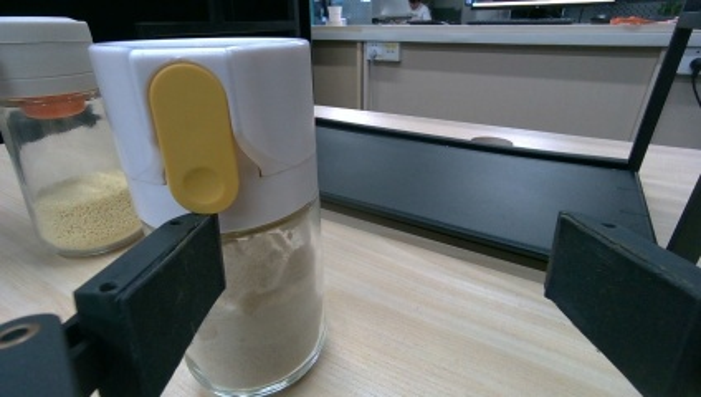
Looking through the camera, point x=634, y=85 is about 1.202 m away.
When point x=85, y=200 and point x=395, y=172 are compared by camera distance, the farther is point x=395, y=172.
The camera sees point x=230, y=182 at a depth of 0.101 m.
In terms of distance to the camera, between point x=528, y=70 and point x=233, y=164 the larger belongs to point x=528, y=70.
